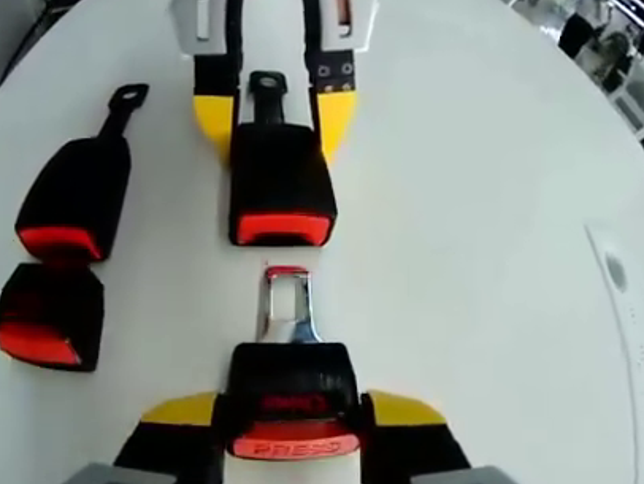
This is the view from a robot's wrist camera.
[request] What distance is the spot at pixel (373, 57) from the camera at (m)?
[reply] Depth: 0.301 m.
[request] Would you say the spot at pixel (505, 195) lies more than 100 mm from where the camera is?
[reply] Yes.
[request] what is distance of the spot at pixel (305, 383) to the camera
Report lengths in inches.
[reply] The spot at pixel (305, 383) sits about 4.5 in away.
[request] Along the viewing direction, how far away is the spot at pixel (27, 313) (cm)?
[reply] The camera is 9.6 cm from the spot at pixel (27, 313).
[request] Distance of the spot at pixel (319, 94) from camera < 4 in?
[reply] No.
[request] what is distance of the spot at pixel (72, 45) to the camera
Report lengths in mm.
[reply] I'd estimate 241 mm.
